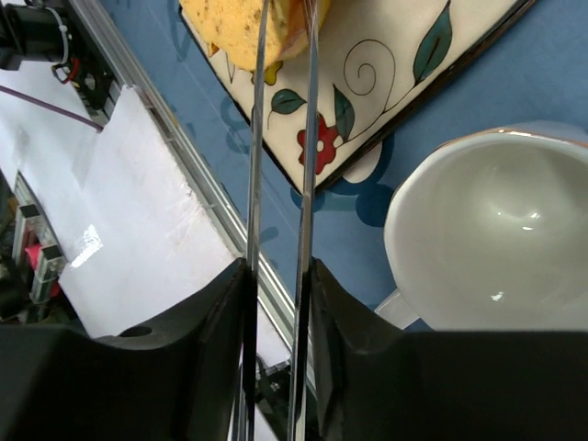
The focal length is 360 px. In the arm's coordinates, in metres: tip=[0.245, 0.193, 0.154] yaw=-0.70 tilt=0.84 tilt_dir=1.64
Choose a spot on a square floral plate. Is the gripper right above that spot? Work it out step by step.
Square floral plate: at (389, 52)
Spot straight below the gripper: (405, 201)
Error right in the image ≈ -0.015 m
Error up in the image ≈ 0.096 m
Image right, in the arm's axes = (cos(yaw), sin(yaw)) = (cos(-0.70), sin(-0.70)) = (0.765, -0.644)
Image up, in the arm's axes = (-sin(yaw), cos(yaw)) = (0.644, 0.765)
Move = error right · image right + error up · image up = -0.015 · (0.765, -0.644) + 0.096 · (0.644, 0.765) = (0.050, 0.083) m
Goal = tip + move = (0.245, 0.193) + (0.050, 0.083) = (0.295, 0.276) m
Distance to move = √(0.050² + 0.083²) = 0.097 m
Lined up (within 0.02 m)? 0.097 ≥ 0.02, so no
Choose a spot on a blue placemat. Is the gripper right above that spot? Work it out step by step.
Blue placemat: at (531, 77)
Spot straight below the gripper: (405, 201)
Error right in the image ≈ 0.063 m
Error up in the image ≈ 0.079 m
Image right, in the arm's axes = (cos(yaw), sin(yaw)) = (cos(-0.70), sin(-0.70)) = (0.765, -0.644)
Image up, in the arm's axes = (-sin(yaw), cos(yaw)) = (0.644, 0.765)
Move = error right · image right + error up · image up = 0.063 · (0.765, -0.644) + 0.079 · (0.644, 0.765) = (0.099, 0.020) m
Goal = tip + move = (0.245, 0.193) + (0.099, 0.020) = (0.344, 0.213) m
Distance to move = √(0.099² + 0.020²) = 0.101 m
Lined up (within 0.02 m)? 0.101 ≥ 0.02, so no
